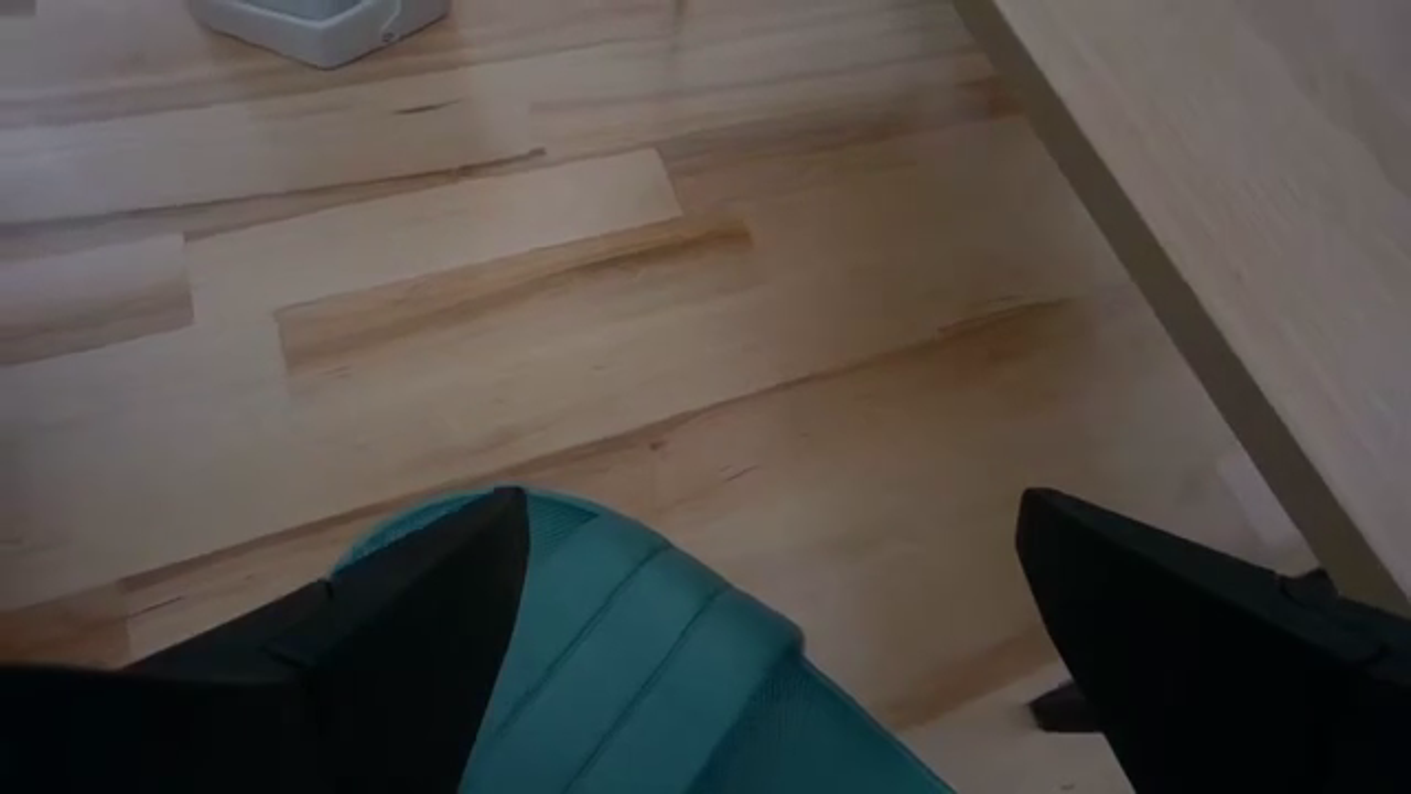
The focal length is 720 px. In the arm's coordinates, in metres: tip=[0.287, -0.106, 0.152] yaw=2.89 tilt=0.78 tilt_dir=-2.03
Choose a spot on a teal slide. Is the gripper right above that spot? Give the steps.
Teal slide: at (664, 695)
Where the gripper would land: (669, 616)
Offset right in the picture ≈ -0.002 m
Offset up in the picture ≈ -0.021 m
Picture right, in the arm's axes = (cos(yaw), sin(yaw)) = (cos(2.89), sin(2.89)) = (-0.969, 0.249)
Picture up, in the arm's axes = (-sin(yaw), cos(yaw)) = (-0.249, -0.969)
Move = offset right × picture right + offset up × picture up = -0.002 × (-0.969, 0.249) + (-0.021) × (-0.249, -0.969) = (0.007, 0.020) m
New position = tip + move = (0.287, -0.106) + (0.007, 0.020) = (0.294, -0.086) m
Distance to move = √(0.007² + 0.020²) = 0.021 m
Lined up (within 0.02 m)? 0.021 ≥ 0.02, so no
